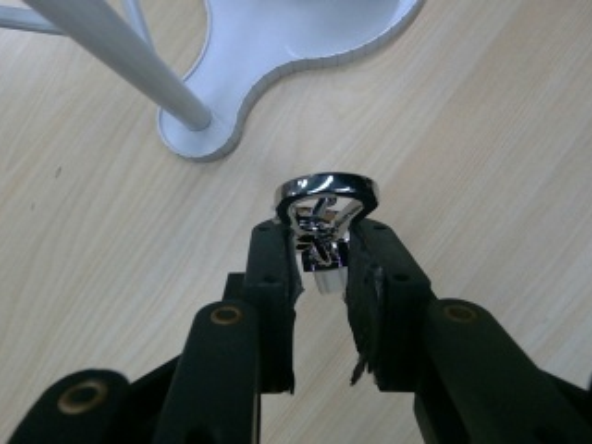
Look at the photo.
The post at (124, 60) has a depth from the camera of 17.3 cm.
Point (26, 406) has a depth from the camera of 29.1 cm.
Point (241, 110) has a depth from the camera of 27.7 cm.
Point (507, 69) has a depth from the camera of 27.0 cm.
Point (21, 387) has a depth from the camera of 29.3 cm.
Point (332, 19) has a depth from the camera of 27.2 cm.
